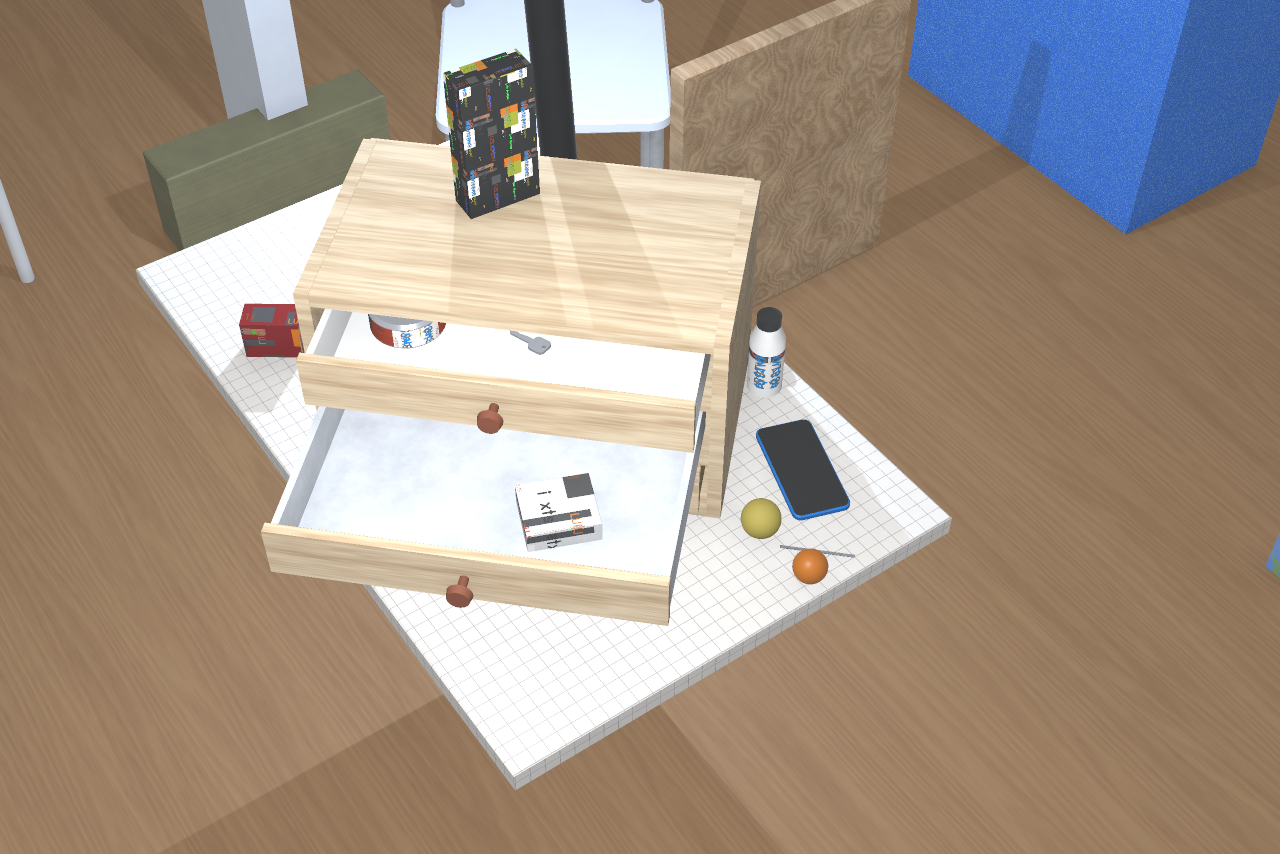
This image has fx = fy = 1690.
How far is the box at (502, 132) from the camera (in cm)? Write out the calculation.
Physical span: about 9.6 cm
Edge pixels: (449, 138), (536, 129)
Span in the image = sqrt((536 - 449)^2 + (138 - 129)^2) = 87 px
Depth = focal length * physical span / span in the image = 1690 * 9.6 / 87 = 186.5 cm
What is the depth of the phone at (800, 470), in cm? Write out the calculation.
Physical span: about 6.9 cm
Edge pixels: (777, 482), (827, 457)
Span in the image = sqrt((827 - 777)^2 + (482 - 457)^2) = 56 px
Depth = focal length * physical span / span in the image = 1690 * 6.9 / 56 = 208.2 cm
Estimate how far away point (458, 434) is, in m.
1.887
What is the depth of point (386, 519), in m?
1.803
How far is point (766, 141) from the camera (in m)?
3.146
